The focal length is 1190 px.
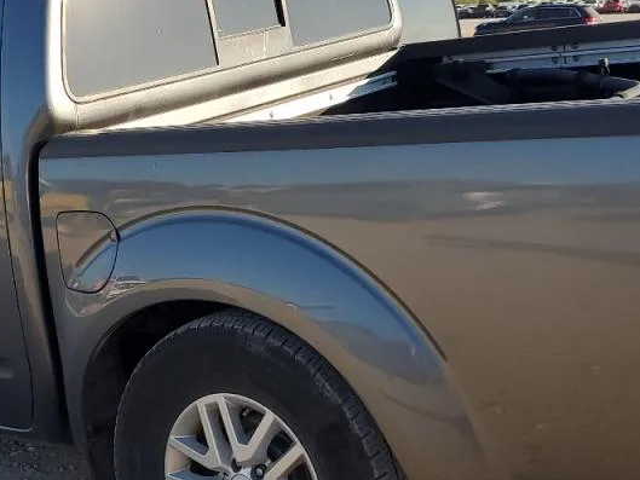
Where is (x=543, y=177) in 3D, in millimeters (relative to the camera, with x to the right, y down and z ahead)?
(478, -133, 2591)

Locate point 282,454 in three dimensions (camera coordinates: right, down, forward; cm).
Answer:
(-10, 58, 320)

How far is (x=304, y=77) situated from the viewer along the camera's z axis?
181 inches

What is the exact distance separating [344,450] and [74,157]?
1.15 m

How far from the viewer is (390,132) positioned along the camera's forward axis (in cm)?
280

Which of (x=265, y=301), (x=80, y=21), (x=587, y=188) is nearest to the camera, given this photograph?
(x=587, y=188)

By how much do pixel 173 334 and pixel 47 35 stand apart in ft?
3.24

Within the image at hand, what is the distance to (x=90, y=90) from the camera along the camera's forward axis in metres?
3.63

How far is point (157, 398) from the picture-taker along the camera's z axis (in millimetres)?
3311

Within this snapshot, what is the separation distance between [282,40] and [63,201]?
139 centimetres

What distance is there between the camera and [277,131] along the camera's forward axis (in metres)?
3.00

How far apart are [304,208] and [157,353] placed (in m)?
0.66

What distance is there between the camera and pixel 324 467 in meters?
3.02

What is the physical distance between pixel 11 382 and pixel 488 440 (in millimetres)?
1668

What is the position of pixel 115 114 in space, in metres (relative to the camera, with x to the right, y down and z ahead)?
(-0.63, -0.39, 3.70)

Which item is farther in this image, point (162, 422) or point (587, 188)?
point (162, 422)

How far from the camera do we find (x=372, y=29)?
5.11 m

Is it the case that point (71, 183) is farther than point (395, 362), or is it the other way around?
point (71, 183)

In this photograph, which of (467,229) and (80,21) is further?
(80,21)

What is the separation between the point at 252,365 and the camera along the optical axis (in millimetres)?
3097

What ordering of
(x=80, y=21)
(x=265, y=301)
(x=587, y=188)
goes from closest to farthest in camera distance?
(x=587, y=188) → (x=265, y=301) → (x=80, y=21)

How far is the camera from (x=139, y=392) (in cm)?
334

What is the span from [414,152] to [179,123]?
1.31 m
